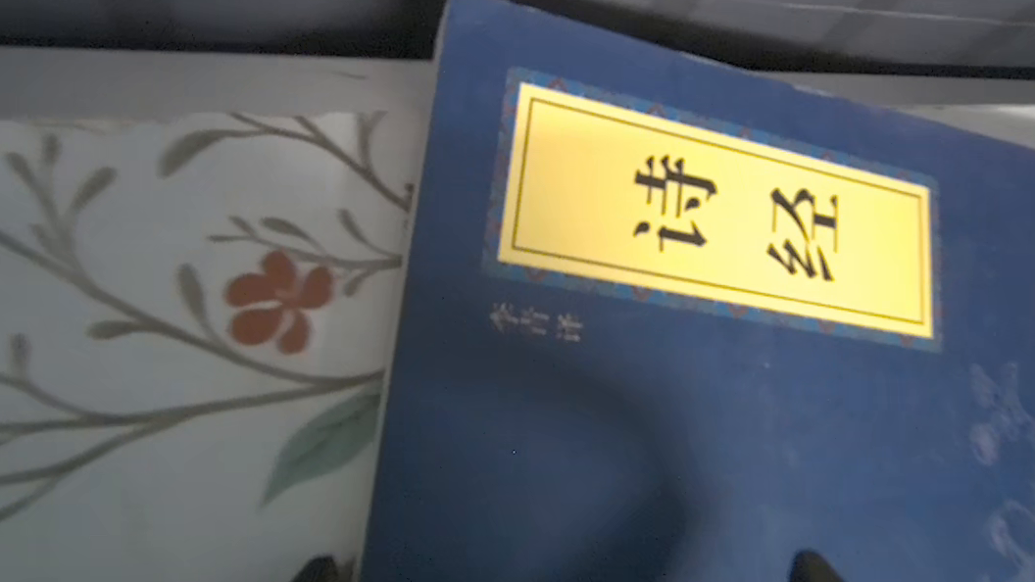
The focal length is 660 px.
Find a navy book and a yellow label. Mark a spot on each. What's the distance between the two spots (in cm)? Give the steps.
Navy book: at (772, 322), depth: about 12.1 cm
Yellow label: at (662, 204), depth: about 11.9 cm
Offset across the image: about 2.9 cm
Depth offset = 12.1 - 11.9 = 0.2 cm
Distance = sqrt(offset across the image^2 + depth offset^2) = sqrt(2.9^2 + 0.2^2) = 2.9 cm
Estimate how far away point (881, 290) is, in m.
0.131
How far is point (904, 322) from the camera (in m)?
0.131
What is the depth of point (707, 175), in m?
0.124
